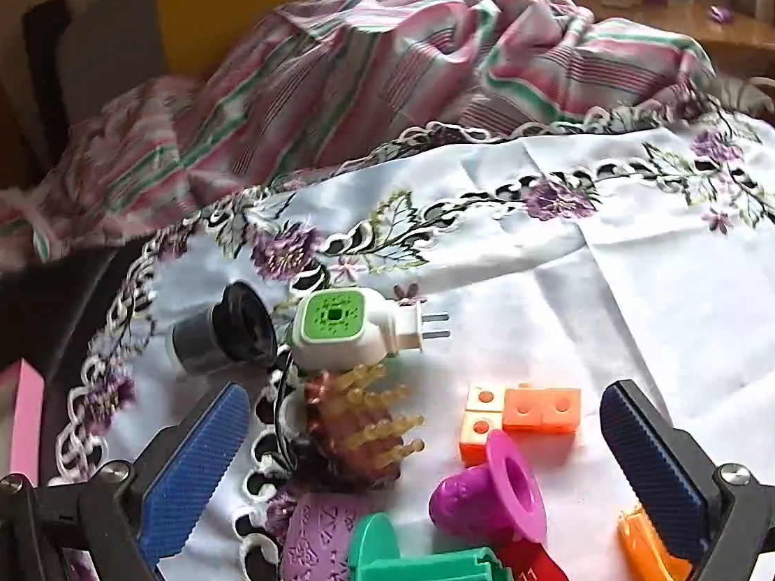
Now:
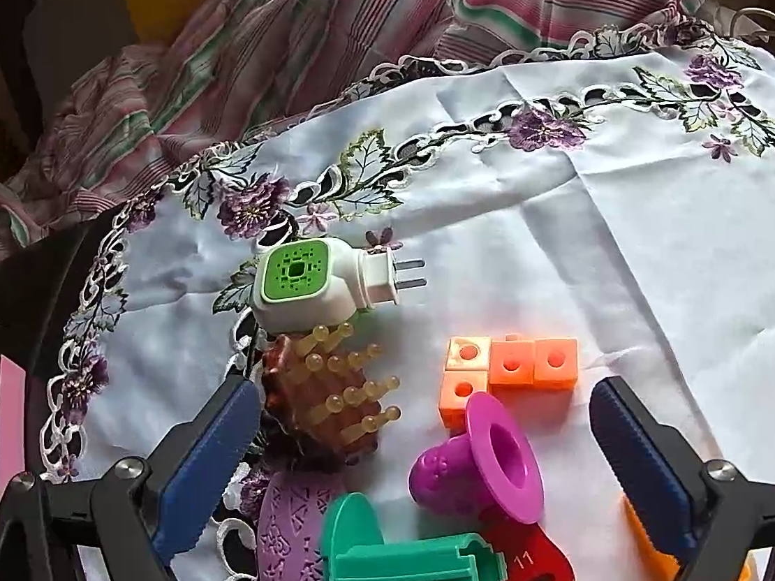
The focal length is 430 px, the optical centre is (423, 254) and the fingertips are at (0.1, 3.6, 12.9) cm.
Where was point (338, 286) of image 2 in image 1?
[373, 332]
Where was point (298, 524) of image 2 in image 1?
[326, 538]
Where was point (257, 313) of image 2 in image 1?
[294, 350]
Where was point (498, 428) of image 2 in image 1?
[510, 461]
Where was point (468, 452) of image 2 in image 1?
[486, 477]
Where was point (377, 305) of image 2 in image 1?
[405, 351]
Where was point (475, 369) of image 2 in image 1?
[491, 411]
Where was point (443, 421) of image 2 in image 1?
[461, 454]
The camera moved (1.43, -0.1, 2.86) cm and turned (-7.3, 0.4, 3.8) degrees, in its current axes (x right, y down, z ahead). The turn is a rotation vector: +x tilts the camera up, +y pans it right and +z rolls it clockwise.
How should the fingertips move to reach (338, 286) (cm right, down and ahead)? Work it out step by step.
Match in image 1: (373, 332)
Lens distortion: small
With the camera's turn undone = (373, 332) rotated by (7.3, -0.4, -3.8) degrees = (374, 280)
Disparity in x = 374 - 338 = 36 px
Pixels from centre = 374 - 423 = -49 px
Depth = (focal length · move right - pixels from centre · move ahead) / disparity = (430 · 1.43 - (-49) · 2.86) / 36 = (614.9 - (-140.14)) / 36 = 755.04 / 36 = 21.0 cm
Right of the camera = (x - centre x) · depth / focal length = (338 - 423) · 21.0 / 430 = -4.2 cm
Down from the camera = (y - centre y) · depth / focal length = (286 - 254) · 21.0 / 430 = 1.6 cm
Offset = (right, down, depth) - fingertips = (-4.2, 1.6, 21.0) - (0.1, 3.6, 12.9) = (-4.3, -2.0, 8.1) cm
Between the fingers? no
